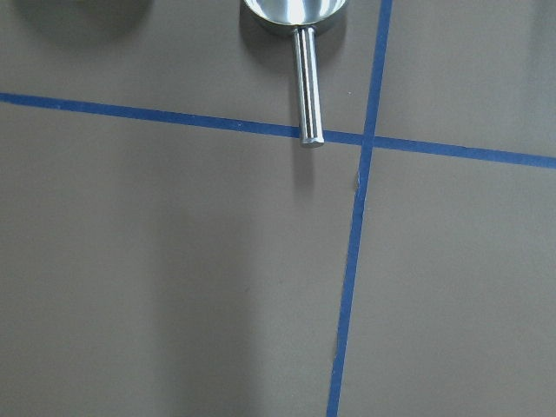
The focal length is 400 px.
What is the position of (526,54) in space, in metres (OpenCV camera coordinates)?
(0.224, -0.138, 0.361)

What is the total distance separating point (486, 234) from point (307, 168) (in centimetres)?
17.4

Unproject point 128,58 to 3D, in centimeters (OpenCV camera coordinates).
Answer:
(-14.0, -13.8, 37.2)

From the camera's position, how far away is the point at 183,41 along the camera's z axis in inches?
14.56

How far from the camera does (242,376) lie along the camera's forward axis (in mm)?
377

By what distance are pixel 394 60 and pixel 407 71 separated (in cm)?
1.6

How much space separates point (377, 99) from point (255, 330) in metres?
0.24

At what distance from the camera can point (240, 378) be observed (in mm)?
377

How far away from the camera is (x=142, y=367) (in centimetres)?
38.1

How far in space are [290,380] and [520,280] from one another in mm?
231

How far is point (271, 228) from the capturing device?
37.2 centimetres

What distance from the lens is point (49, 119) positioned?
1.232 feet

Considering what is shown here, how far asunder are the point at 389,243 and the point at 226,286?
0.512ft

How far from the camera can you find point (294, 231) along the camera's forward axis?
1.218 ft

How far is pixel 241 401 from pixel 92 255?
0.645 ft

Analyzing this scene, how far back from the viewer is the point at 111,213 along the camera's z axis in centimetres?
37.7

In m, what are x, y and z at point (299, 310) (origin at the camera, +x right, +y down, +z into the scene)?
(0.019, 0.096, 0.373)

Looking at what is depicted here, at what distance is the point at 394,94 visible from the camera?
365mm
